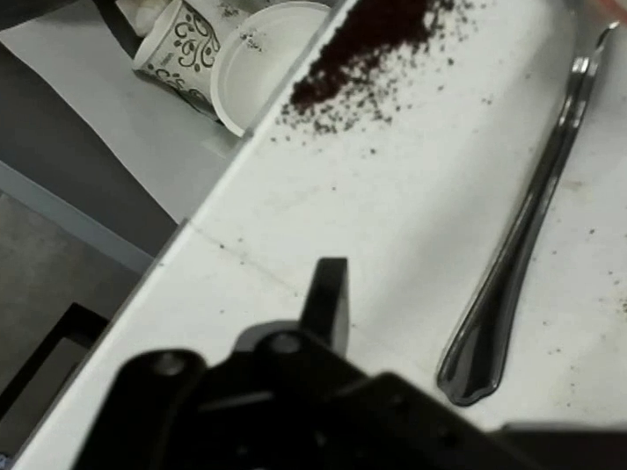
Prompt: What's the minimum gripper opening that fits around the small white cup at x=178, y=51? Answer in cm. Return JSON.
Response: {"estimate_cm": 7.1}

